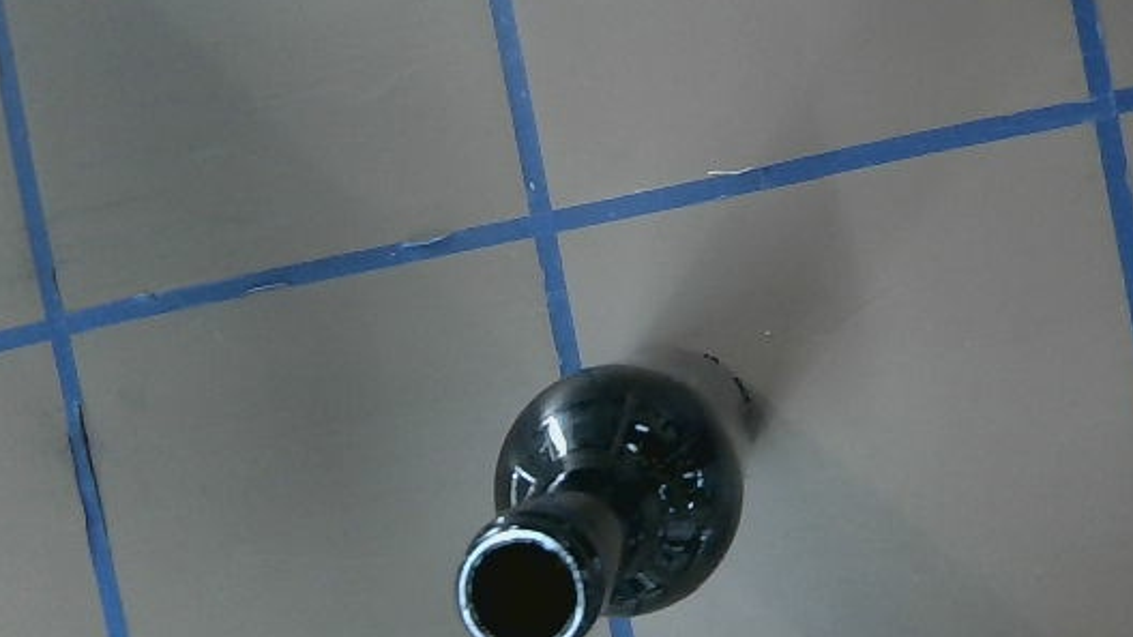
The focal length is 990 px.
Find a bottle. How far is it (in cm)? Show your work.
Position in the image: (619, 464)
Opposite edges: (551, 384), (650, 610)
Apparent size = √((650 − 551)² + (610 − 384)²) = 247 px
Real size ≈ 7.0 cm
Distance from the camera = focal length × real size ÷ apparent size = 990 × 7.0 ÷ 247 = 28.1 cm
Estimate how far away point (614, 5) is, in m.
0.430
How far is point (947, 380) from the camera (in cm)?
41.8
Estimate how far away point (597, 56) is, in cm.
43.2
